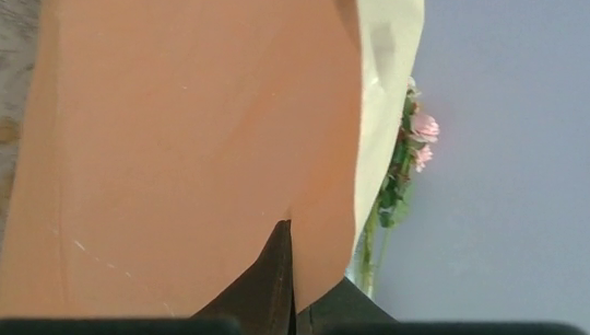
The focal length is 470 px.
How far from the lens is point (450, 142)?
92.1 cm

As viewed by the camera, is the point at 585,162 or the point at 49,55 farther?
the point at 585,162

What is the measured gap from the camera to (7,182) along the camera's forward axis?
1.086 feet

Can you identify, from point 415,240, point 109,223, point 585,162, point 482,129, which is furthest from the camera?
point 415,240

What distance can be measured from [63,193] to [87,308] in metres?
0.084

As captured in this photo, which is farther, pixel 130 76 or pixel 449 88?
pixel 449 88

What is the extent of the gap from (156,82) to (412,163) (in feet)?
2.105

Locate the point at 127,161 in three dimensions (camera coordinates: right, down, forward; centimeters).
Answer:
(-12.3, -0.4, 34.8)

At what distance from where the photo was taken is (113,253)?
1.113ft

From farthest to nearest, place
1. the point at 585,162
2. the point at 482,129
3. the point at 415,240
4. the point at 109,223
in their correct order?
the point at 415,240
the point at 482,129
the point at 585,162
the point at 109,223

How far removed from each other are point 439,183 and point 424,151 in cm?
8.4

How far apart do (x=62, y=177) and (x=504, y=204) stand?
780mm

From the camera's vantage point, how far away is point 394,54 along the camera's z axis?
0.170 metres

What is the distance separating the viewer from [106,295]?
0.336 meters

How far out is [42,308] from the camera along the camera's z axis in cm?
33.3

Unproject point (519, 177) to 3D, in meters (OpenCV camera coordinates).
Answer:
(0.419, 0.019, 0.864)

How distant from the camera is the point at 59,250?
0.339 meters

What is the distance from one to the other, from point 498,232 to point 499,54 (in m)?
0.336

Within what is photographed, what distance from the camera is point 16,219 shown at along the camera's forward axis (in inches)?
13.17

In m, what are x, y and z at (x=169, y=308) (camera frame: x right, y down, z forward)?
(-0.088, 0.099, 0.331)

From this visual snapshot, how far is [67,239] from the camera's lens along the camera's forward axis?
1.117 feet

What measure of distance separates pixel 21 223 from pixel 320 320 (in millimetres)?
329

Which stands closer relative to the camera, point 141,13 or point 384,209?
point 141,13
